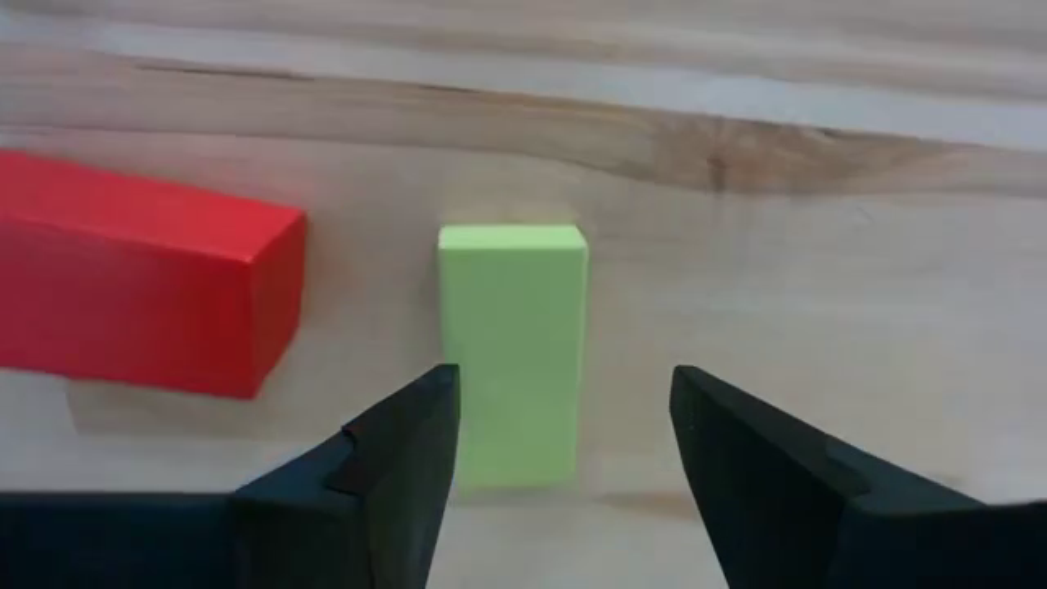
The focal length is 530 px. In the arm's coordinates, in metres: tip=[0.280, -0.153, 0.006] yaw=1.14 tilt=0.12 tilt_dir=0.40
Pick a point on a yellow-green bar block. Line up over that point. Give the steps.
Yellow-green bar block: pixel (511, 350)
Going straight down, the gripper lands at: (570, 374)
Error right in the image ~ -0.013 m
Error up in the image ~ 0.006 m
Image right, in the arm's axes = (cos(yaw), sin(yaw)) = (cos(1.14), sin(1.14)) = (0.418, 0.909)
Image up, in the arm's axes = (-sin(yaw), cos(yaw)) = (-0.909, 0.418)
Move = error right * image right + error up * image up = -0.013 * (0.418, 0.909) + 0.006 * (-0.909, 0.418) = (-0.011, -0.009) m
New position = tip + move = (0.280, -0.153) + (-0.011, -0.009) = (0.269, -0.162) m
Distance to move = sqrt((-0.011)**2 + (-0.009)**2) = 0.014 m
Lined up already (within 0.02 m)? 0.014 < 0.02, so yes
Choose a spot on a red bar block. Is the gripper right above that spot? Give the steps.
Red bar block: pixel (149, 278)
Going straight down, the gripper lands at: (570, 374)
Error right in the image ~ -0.071 m
Error up in the image ~ 0.031 m
Image right, in the arm's axes = (cos(yaw), sin(yaw)) = (cos(1.14), sin(1.14)) = (0.418, 0.909)
Image up, in the arm's axes = (-sin(yaw), cos(yaw)) = (-0.909, 0.418)
Move = error right * image right + error up * image up = -0.071 * (0.418, 0.909) + 0.031 * (-0.909, 0.418) = (-0.058, -0.052) m
New position = tip + move = (0.280, -0.153) + (-0.058, -0.052) = (0.222, -0.205) m
Distance to move = sqrt((-0.058)**2 + (-0.052)**2) = 0.078 m
Lined up (within 0.02 m)? 0.078 >= 0.02, so no
